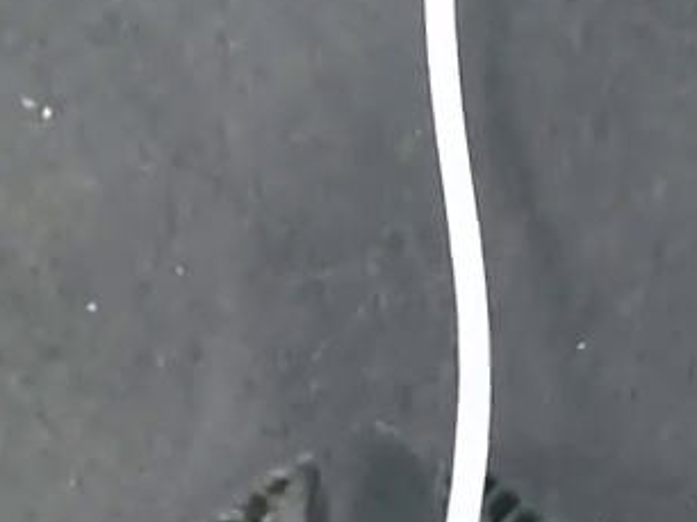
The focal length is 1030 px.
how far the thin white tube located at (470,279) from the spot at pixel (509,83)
26 mm.
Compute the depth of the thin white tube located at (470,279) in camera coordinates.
130 mm.
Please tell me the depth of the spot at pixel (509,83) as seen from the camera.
134 mm.
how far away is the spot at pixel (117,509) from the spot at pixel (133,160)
44 mm.
